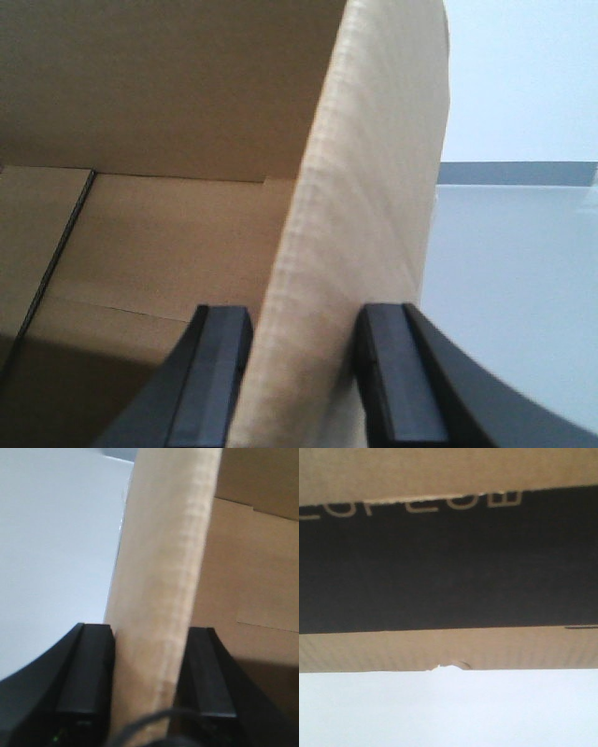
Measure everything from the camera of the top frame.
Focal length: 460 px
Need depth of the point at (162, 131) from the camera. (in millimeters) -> Somewhere near 333 millimeters.
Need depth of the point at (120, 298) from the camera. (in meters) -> Approximately 0.362 meters.
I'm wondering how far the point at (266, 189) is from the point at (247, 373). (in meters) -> Estimated: 0.298 meters.
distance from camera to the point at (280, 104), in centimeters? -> Looks like 27.2 centimeters.
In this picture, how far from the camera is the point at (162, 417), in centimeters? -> Maybe 7.0 centimeters.
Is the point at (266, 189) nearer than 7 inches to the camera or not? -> No.
